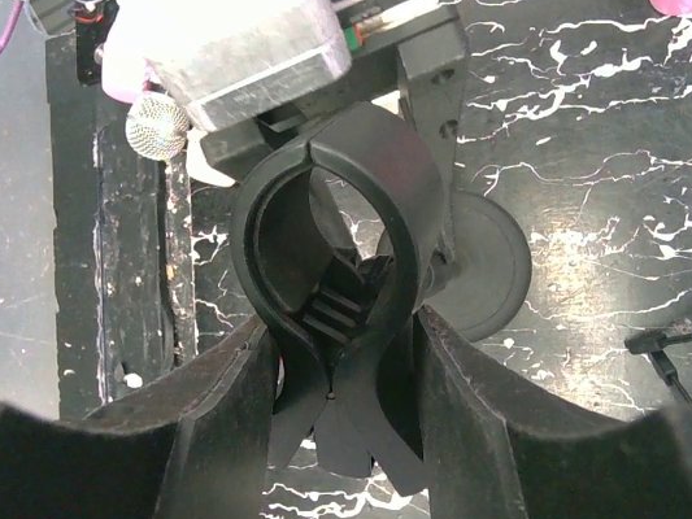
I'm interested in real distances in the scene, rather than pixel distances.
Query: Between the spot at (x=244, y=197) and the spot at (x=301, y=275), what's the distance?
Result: Just about 3.0 centimeters.
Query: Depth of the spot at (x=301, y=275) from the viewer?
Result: Looks like 13.4 centimeters.
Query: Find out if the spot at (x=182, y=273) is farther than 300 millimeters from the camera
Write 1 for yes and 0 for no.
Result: 1
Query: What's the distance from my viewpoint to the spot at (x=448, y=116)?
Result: Roughly 18.6 centimeters from the viewpoint.
